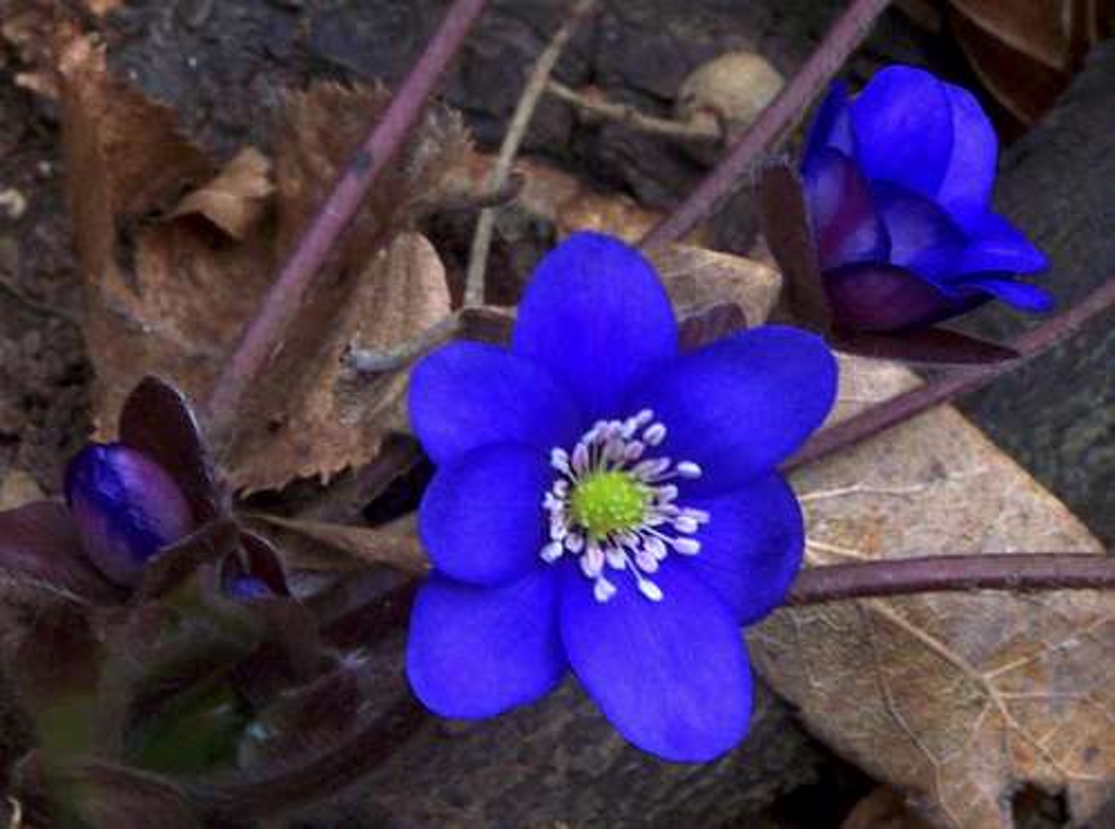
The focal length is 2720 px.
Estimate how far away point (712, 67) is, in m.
0.200
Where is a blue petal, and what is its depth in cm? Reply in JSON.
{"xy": [741, 404], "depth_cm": 13.9}
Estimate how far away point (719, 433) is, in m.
0.140
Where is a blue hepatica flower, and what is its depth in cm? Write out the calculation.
Pixel: (609, 506)
Edges: (583, 685), (645, 261)
Apparent size = sqrt((645 - 583)^2 + (685 - 261)^2) = 429 px
Actual size: about 2.2 cm
Distance = focal length * actual size / apparent size = 2720 * 2.2 / 429 = 13.9 cm
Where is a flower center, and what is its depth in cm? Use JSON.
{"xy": [621, 504], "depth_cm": 14.5}
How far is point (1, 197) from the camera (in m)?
0.185
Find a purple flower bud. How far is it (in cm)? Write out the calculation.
Pixel: (910, 206)
Edges: (868, 85), (951, 315)
Apparent size = sqrt((951 - 868)^2 + (315 - 85)^2) = 245 px
Actual size: about 1.4 cm
Distance = focal length * actual size / apparent size = 2720 * 1.4 / 245 = 15.5 cm
